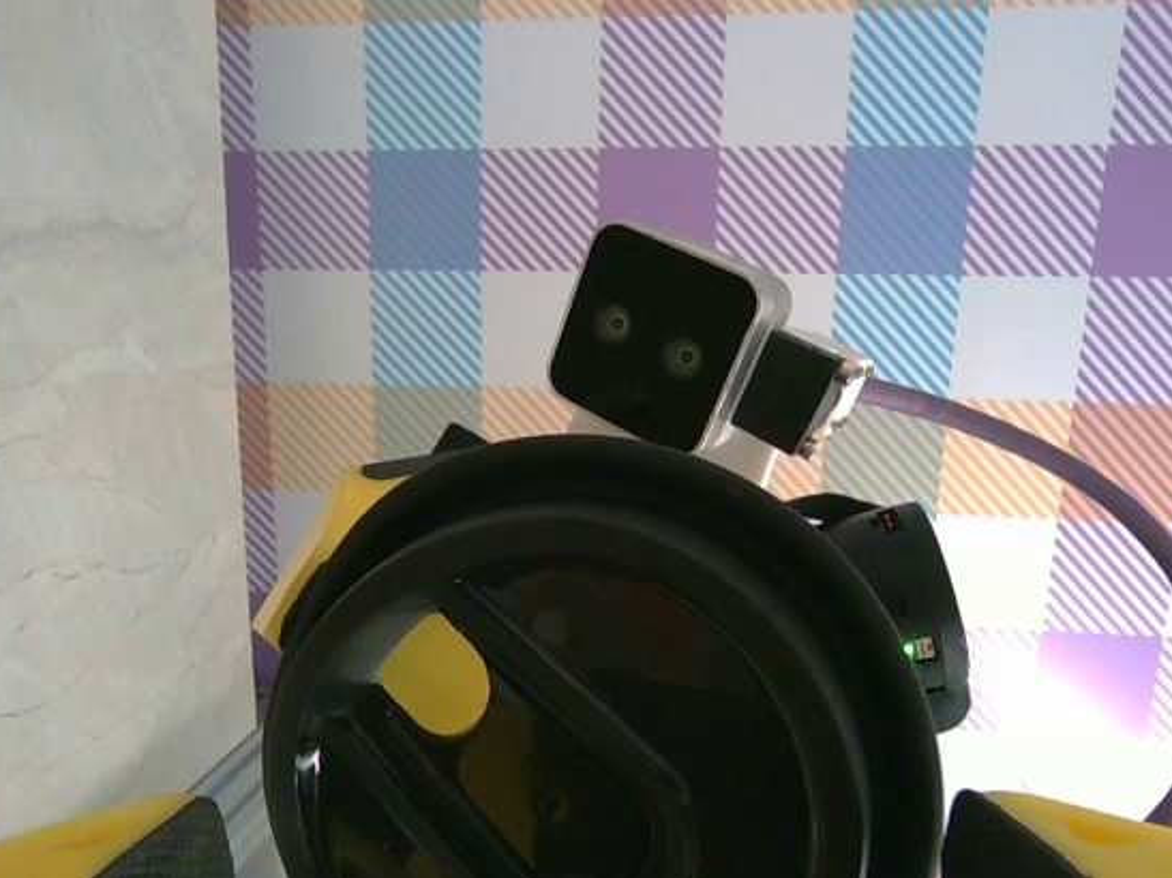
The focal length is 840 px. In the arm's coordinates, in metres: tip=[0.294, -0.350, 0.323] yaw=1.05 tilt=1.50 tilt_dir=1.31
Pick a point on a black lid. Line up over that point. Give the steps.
Black lid: at (590, 707)
Going straight down, the gripper lands at: (584, 834)
Gap right in the picture ≈ 0.015 m
Gap up in the picture ≈ 0.008 m
Picture right, in the arm's axes = (cos(yaw), sin(yaw)) = (cos(1.05), sin(1.05)) = (0.498, 0.867)
Picture up, in the arm's axes = (-sin(yaw), cos(yaw)) = (-0.867, 0.498)
Move = gap right × picture right + gap up × picture up = 0.015 × (0.498, 0.867) + 0.008 × (-0.867, 0.498) = (0.001, 0.017) m
Goal = tip + move = (0.294, -0.350) + (0.001, 0.017) = (0.295, -0.333) m
Distance to move = √(0.001² + 0.017²) = 0.017 m
Lined up already (within 0.02 m)? 0.017 < 0.02, so yes
